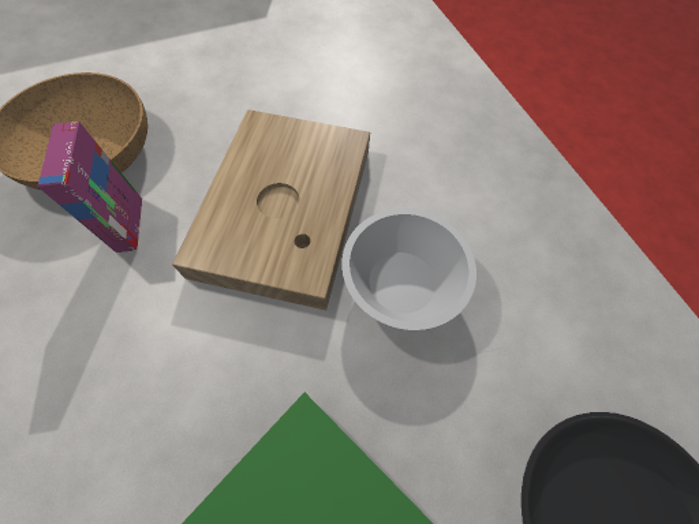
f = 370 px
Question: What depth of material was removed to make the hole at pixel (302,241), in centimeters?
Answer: 1.5 cm

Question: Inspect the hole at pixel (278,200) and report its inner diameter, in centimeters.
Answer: 3.0 cm

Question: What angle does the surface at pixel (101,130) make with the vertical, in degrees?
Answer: 90°

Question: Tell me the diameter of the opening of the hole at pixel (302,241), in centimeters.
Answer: 1.1 cm

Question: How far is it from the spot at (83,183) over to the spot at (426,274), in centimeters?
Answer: 21.9 cm

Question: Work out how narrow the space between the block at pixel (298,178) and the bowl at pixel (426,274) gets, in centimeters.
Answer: 0.7 cm

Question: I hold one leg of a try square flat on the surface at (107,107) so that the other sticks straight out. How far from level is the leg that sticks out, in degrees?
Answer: 48°

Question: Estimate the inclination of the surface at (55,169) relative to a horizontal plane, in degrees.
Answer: 0°

